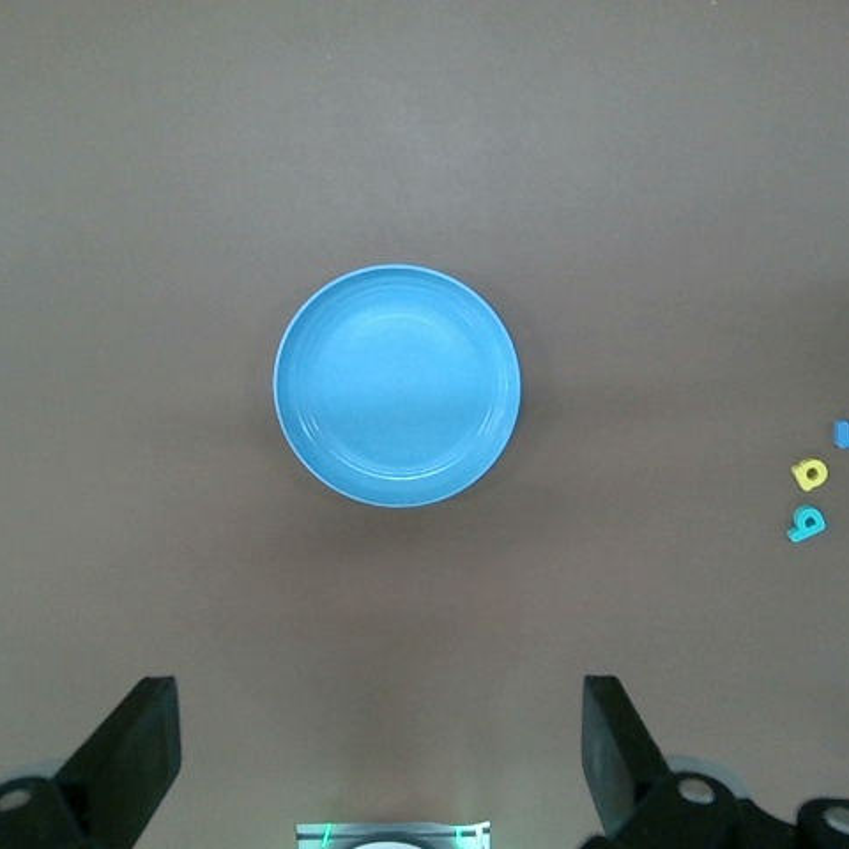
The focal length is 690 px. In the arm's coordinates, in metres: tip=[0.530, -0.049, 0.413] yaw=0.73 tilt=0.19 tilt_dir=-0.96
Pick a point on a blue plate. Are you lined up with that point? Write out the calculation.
Blue plate: pixel (395, 361)
Going straight down, the gripper lands at: (424, 368)
Error right in the image ≈ -0.024 m
Error up in the image ≈ 0.006 m
Image right, in the arm's axes = (cos(yaw), sin(yaw)) = (cos(0.73), sin(0.73)) = (0.745, 0.667)
Image up, in the arm's axes = (-sin(yaw), cos(yaw)) = (-0.667, 0.745)
Move = error right × image right + error up × image up = -0.024 × (0.745, 0.667) + 0.006 × (-0.667, 0.745) = (-0.022, -0.012) m
Goal = tip + move = (0.530, -0.049) + (-0.022, -0.012) = (0.508, -0.061) m
Length of the move = √((-0.022)² + (-0.012)²) = 0.025 m
Lined up (within 0.02 m)? 0.025 ≥ 0.02, so no
